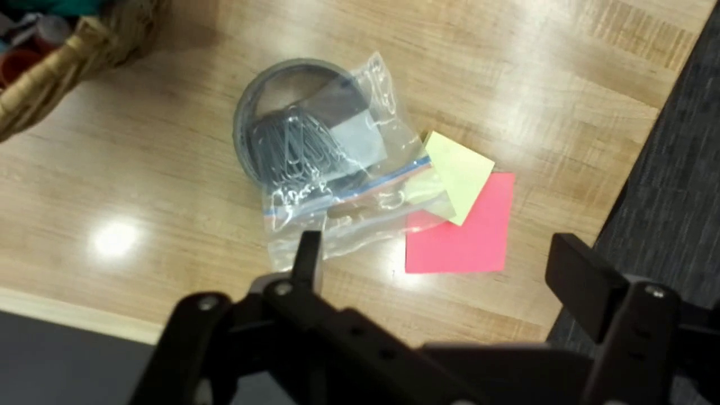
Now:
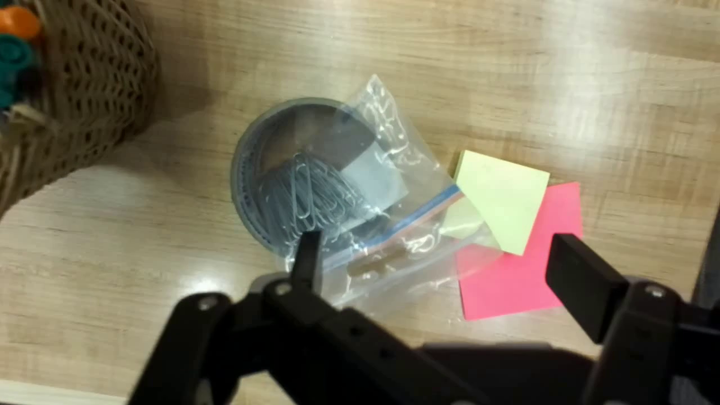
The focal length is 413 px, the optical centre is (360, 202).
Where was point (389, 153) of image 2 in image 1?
[377, 121]
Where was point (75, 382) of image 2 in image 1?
[31, 286]
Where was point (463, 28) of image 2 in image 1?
[450, 27]
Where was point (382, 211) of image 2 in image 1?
[363, 168]
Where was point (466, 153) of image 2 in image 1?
[432, 133]
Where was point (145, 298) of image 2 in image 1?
[119, 215]
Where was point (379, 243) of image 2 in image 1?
[356, 194]
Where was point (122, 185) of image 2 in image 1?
[113, 104]
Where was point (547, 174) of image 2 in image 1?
[492, 163]
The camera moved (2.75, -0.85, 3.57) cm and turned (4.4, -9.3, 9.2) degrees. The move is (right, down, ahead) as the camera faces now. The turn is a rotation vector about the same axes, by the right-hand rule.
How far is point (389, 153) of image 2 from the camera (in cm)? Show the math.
In image 1: (377, 121)
Lens distortion: small
Without the rotation = (377, 121) rotated by (-4.4, 9.3, -9.2) degrees = (433, 145)
Disparity in x = 433 - 389 = 44 px
Pixels from centre = 433 - 360 = 73 px
Depth = (focal length × move right - pixels from centre × move ahead) / disparity = (413 × 2.75 - 73 × 3.57) / 44 = (1135.75 - 260.61) / 44 = 875.14 / 44 = 19.9 cm
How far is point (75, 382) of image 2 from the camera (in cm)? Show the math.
In image 1: (31, 286)
Lens distortion: small
Without the rotation = (31, 286) rotated by (-4.4, 9.3, -9.2) degrees = (141, 352)
Disparity in x = 141 - 75 = 66 px
Pixels from centre = 141 - 360 = -219 px
Depth = (focal length × move right - pixels from centre × move ahead) / disparity = (413 × 2.75 - (-219) × 3.57) / 66 = (1135.75 - (-781.83)) / 66 = 1917.58 / 66 = 29.1 cm
